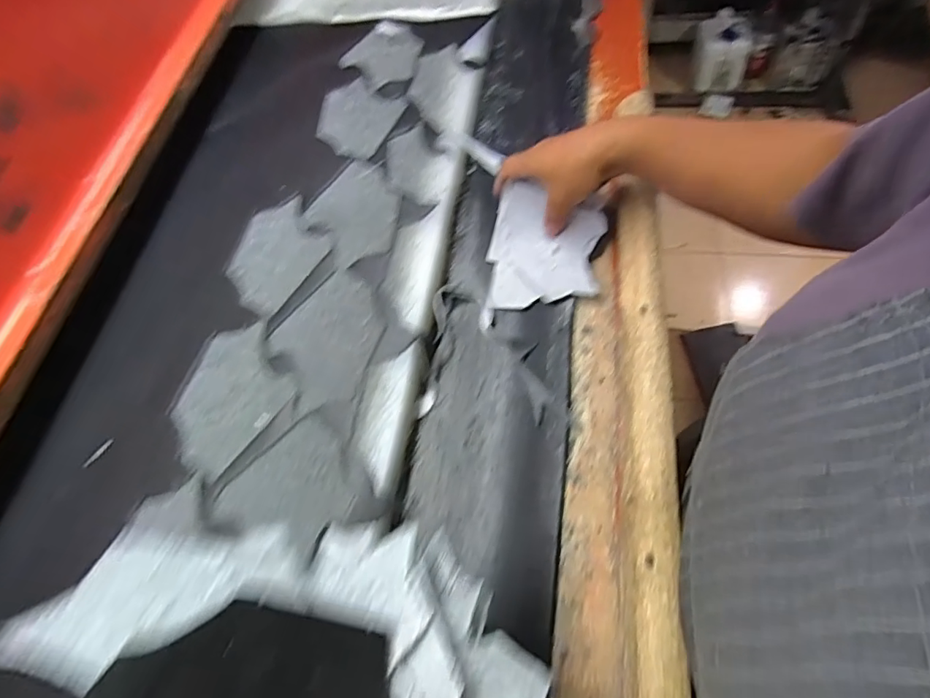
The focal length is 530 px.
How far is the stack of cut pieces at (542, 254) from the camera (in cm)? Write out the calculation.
Opposite edges: (519, 180), (519, 308)
Real size ≈ 13.1 cm
Size in the image = 308 - 180 = 128 px
Depth = focal length · real size / size in the image = 530 · 13.1 / 128 = 54.2 cm
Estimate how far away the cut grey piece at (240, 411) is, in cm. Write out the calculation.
Opposite edges: (259, 324), (211, 481)
Real size ≈ 15.0 cm
Size in the image = √((259 - 211)² + (481 - 324)²) = 164 px
Depth = focal length · real size / size in the image = 530 · 15.0 / 164 = 48.5 cm
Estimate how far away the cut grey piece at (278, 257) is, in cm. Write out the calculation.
Opposite edges: (301, 200), (231, 282)
Real size ≈ 11.5 cm
Size in the image = √((301 - 231)² + (282 - 200)²) = 108 px
Depth = focal length · real size / size in the image = 530 · 11.5 / 108 = 56.4 cm
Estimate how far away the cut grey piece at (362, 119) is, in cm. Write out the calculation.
Opposite edges: (371, 90), (338, 155)
Real size ≈ 8.9 cm
Size in the image = √((371 - 338)² + (155 - 90)²) = 73 px
Depth = focal length · real size / size in the image = 530 · 8.9 / 73 = 64.6 cm
